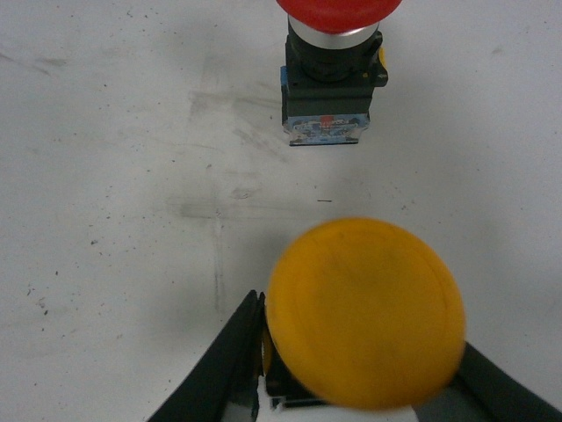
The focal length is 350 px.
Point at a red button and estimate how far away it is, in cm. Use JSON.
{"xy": [332, 17], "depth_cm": 9.2}
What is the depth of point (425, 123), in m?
0.163
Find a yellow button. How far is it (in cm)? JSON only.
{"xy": [365, 314], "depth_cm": 6.6}
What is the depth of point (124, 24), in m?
0.188
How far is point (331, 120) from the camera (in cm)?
14.2
